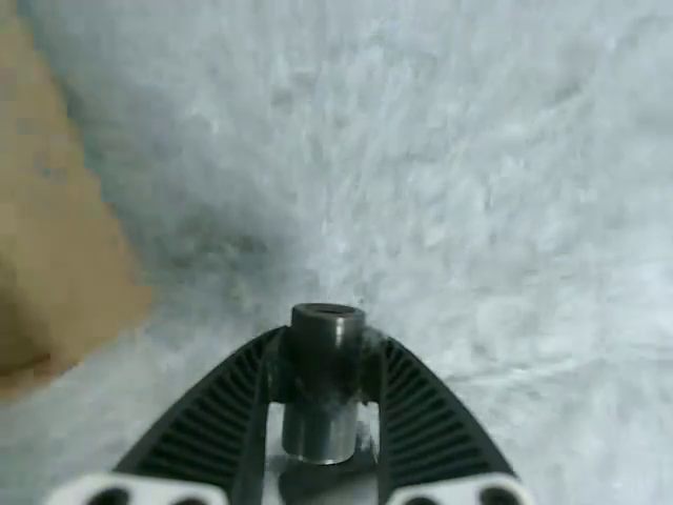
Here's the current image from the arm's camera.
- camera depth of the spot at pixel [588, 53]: 5.9 inches
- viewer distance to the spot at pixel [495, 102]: 5.9 inches
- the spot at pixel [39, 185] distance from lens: 5.8 inches
